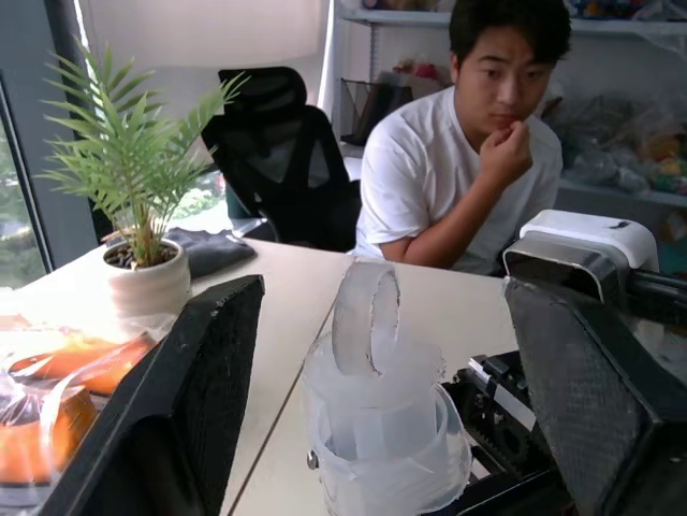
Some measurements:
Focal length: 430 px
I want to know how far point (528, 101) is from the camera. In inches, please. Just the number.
29

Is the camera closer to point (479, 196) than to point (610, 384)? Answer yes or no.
no

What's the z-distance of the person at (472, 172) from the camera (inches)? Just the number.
33

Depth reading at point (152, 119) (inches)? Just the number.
15

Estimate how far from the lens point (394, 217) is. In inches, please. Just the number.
34

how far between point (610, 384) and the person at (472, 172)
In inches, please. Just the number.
33

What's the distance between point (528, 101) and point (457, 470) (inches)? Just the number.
30

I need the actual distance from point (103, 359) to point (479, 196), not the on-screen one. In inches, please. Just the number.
26

